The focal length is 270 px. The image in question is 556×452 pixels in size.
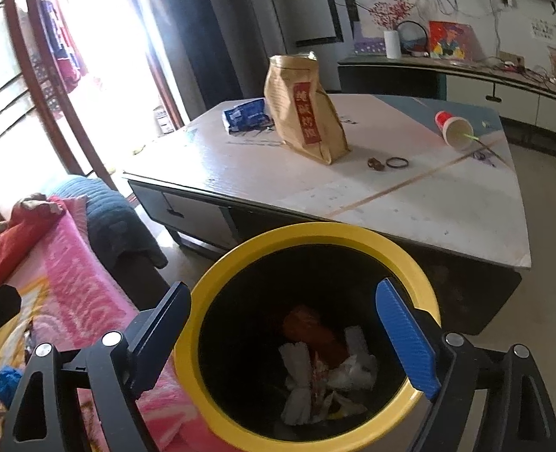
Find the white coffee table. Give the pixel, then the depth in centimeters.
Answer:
(431, 210), 40.9 centimeters

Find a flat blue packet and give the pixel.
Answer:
(245, 113)

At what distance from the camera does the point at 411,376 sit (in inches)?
2.79

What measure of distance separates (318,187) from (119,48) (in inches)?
96.68

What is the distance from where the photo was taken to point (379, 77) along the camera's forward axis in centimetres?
139.2

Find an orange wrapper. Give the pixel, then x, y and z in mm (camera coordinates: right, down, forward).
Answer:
(310, 326), at (50, 155, 388)

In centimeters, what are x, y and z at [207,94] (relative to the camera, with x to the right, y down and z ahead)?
(-49.9, -92.6, 167.6)

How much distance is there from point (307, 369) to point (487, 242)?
35.0cm

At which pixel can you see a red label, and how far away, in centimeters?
(306, 111), 52.1 centimeters

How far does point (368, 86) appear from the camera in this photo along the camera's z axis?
1.470 metres

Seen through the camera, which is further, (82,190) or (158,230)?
(158,230)

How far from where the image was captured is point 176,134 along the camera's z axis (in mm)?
1115

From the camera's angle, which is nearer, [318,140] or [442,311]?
[442,311]

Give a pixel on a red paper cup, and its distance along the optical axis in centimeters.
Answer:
[454,126], 48.6 centimeters

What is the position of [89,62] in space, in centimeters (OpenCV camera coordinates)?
(-162.2, -137.7, 152.0)

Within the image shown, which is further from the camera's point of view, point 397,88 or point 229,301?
point 397,88

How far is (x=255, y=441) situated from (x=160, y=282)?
749mm

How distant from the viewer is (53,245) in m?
0.392

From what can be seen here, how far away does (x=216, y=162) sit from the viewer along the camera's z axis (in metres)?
0.752

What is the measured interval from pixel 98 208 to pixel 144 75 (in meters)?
2.167

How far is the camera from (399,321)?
0.088 metres

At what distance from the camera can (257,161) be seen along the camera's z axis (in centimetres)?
68.5
